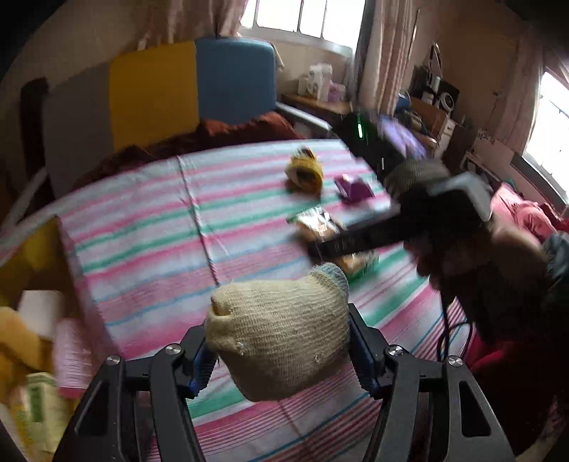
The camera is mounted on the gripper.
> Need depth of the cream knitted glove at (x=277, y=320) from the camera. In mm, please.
81 millimetres.
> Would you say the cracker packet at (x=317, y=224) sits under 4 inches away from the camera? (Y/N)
N.
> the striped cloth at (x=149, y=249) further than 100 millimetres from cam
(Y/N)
Y.
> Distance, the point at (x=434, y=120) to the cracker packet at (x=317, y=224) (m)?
2.109 metres.
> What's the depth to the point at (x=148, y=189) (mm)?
298 millimetres.
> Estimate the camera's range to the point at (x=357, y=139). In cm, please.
12.9 centimetres.
